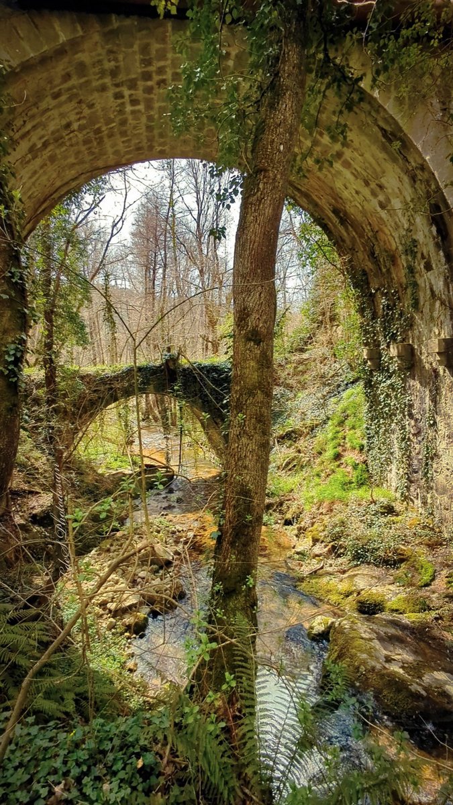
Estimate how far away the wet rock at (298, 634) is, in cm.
411.3
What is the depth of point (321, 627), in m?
4.055
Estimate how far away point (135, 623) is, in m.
4.102
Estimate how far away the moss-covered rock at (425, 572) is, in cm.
431.8
